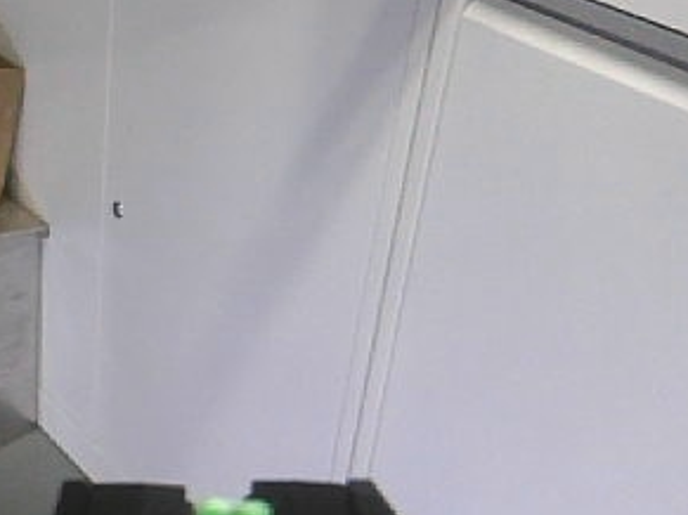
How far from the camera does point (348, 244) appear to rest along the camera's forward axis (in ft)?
3.57

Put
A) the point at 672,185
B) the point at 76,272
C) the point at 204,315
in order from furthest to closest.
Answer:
1. the point at 76,272
2. the point at 204,315
3. the point at 672,185

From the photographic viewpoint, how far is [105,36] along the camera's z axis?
129.8cm

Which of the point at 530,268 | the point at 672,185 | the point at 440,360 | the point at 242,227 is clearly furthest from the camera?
the point at 242,227

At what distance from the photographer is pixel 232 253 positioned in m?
1.23

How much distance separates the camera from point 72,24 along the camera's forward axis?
134.0 cm

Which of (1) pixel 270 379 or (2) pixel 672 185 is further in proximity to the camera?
(1) pixel 270 379

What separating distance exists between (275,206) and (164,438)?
43.4 cm

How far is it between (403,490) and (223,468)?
0.31 m

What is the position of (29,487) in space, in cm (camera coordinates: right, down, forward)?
(-43.7, 32.2, 158.9)

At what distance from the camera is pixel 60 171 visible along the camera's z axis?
145.4 cm

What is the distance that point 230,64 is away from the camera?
3.761 ft

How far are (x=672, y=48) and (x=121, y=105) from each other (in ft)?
2.25

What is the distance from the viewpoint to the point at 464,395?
3.386 ft

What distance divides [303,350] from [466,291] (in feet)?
0.81

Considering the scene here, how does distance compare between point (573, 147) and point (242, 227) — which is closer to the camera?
point (573, 147)

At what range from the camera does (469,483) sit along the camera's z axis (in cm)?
105.7

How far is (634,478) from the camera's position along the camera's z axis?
3.025ft

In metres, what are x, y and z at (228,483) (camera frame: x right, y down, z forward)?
(-0.135, 0.263, 1.348)

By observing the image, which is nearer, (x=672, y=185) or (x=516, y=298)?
(x=672, y=185)

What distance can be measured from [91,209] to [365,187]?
497 millimetres

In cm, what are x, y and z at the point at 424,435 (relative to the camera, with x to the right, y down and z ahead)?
(7.3, 16.4, 108.5)

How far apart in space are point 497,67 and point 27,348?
3.072 ft
